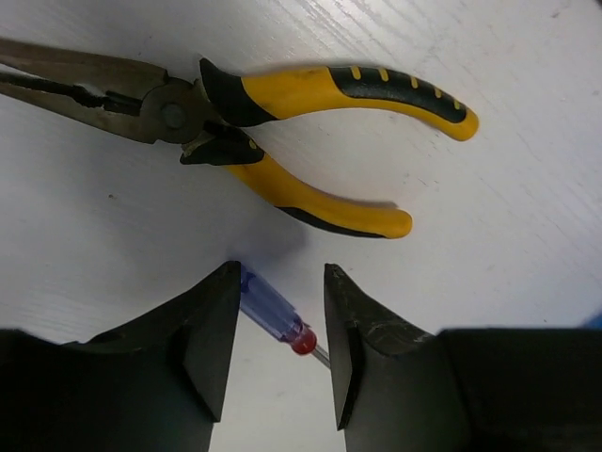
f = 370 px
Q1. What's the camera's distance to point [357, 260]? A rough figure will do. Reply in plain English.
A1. Relative to the camera, point [357, 260] sits at a depth of 18cm.

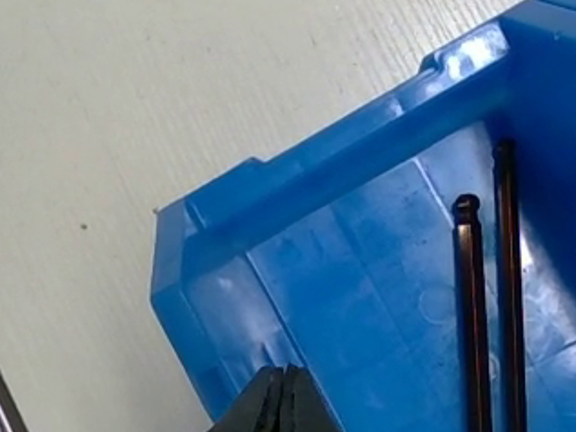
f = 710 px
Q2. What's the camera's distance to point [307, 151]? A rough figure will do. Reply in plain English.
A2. Relative to the camera, point [307, 151] sits at a depth of 26cm.

